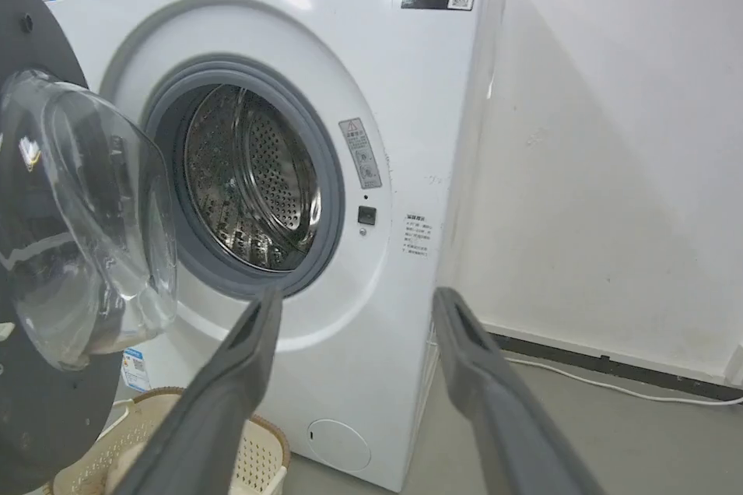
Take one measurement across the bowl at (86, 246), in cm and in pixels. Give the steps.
Real span ≈ 24.6 cm
Opposite edges: (72, 83), (96, 354)
Apparent span = √((96 - 72)² + (354 - 83)²) = 272 px
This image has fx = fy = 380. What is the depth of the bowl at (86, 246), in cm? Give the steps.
Distance = focal length · real span / apparent span = 380 · 24.6 / 272 = 34.4 cm
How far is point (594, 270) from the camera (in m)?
0.868
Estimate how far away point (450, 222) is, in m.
0.447
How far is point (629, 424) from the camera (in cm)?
80.5
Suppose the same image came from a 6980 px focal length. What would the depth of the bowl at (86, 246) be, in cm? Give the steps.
Distance = focal length · real span / apparent span = 6980 · 24.6 / 272 = 631.3 cm
